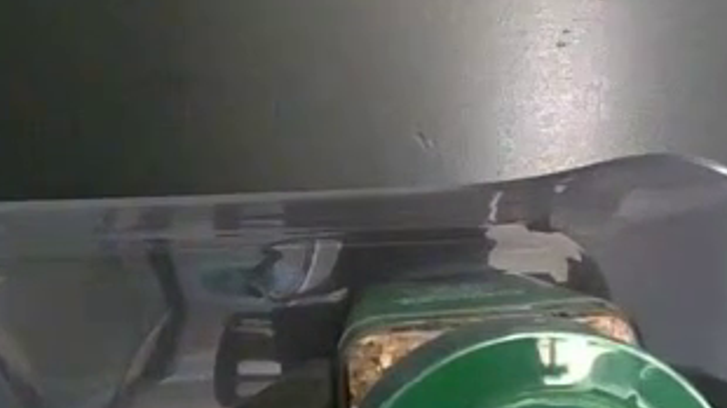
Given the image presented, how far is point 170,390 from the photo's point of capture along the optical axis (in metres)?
0.189

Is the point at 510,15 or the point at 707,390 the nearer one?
the point at 707,390

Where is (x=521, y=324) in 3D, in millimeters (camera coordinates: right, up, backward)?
(16, -12, -76)

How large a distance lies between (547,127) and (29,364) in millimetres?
141

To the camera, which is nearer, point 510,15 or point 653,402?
point 653,402

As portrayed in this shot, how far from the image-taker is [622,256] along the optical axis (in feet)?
0.614

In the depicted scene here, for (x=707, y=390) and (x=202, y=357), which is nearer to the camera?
(x=707, y=390)

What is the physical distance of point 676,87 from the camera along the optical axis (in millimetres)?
191

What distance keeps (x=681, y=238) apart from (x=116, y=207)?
0.141m

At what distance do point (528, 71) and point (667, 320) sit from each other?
7.2 cm

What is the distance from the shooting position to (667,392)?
0.073 metres

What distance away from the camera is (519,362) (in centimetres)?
7.3

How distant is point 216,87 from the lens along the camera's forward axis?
0.196 metres

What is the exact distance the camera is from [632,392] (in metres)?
0.073

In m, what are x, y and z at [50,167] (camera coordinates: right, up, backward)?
(-0.076, 0.008, -0.196)

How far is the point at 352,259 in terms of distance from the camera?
7.47 inches

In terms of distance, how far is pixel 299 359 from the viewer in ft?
0.616

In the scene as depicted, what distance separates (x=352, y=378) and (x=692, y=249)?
0.406ft

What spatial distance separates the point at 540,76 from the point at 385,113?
0.132 feet

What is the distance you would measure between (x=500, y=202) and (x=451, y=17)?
4.8 cm

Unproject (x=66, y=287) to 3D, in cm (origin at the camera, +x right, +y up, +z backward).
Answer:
(-7.2, -2.1, -19.3)
